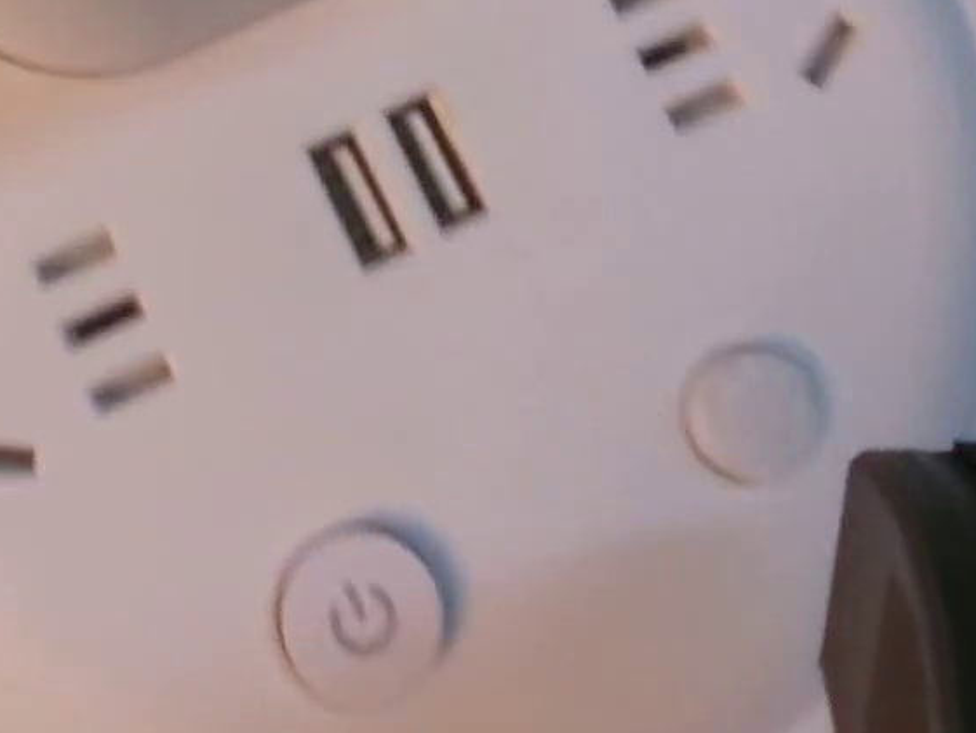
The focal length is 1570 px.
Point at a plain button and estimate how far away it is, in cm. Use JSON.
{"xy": [759, 415], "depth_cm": 15.3}
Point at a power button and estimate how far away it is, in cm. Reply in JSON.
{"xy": [362, 615], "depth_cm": 14.6}
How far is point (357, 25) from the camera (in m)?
0.154
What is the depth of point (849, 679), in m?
0.116
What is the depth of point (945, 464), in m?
0.111
